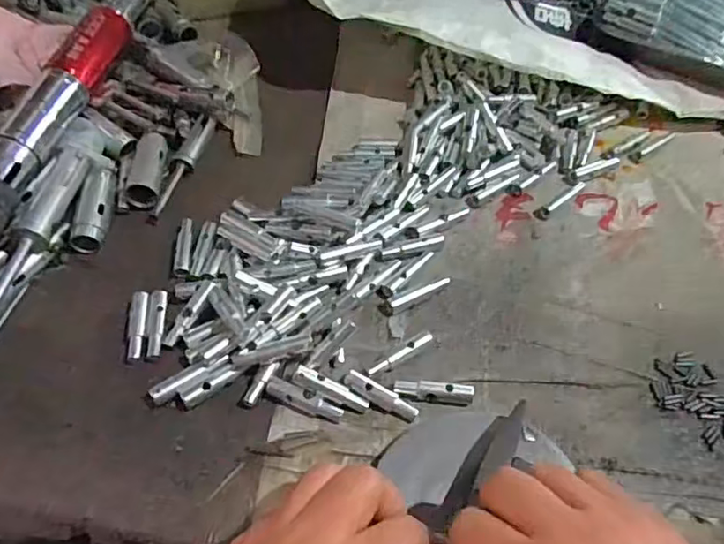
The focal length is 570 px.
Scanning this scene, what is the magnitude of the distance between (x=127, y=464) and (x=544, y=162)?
40.3cm

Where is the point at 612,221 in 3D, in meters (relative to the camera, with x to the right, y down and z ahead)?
(0.211, -0.043, 0.472)

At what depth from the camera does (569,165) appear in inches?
19.87

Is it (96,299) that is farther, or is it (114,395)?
(96,299)

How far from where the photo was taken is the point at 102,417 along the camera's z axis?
358 millimetres

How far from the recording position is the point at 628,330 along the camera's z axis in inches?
15.92

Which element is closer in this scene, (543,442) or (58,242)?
(543,442)

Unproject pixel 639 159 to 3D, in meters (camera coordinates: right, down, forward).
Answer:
(0.257, -0.104, 0.517)

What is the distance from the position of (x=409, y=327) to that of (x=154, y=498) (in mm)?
189

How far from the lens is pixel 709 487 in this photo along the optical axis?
1.102 ft

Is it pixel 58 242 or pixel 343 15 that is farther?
pixel 343 15

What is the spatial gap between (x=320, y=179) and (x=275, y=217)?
0.069 meters

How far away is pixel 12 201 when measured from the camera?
1.341ft

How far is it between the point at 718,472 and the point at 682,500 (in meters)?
0.034

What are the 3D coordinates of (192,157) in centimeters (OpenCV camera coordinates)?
(-14.3, -9.7, 48.8)

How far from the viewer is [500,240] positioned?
0.455 meters

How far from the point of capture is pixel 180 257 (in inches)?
16.71

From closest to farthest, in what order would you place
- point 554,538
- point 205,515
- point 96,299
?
point 554,538, point 205,515, point 96,299

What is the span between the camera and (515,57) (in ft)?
1.706

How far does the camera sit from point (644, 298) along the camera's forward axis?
1.386ft

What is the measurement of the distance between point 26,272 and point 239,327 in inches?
6.60

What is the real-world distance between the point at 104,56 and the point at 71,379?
279 millimetres

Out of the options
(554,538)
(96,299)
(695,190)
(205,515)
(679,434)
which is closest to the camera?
(554,538)
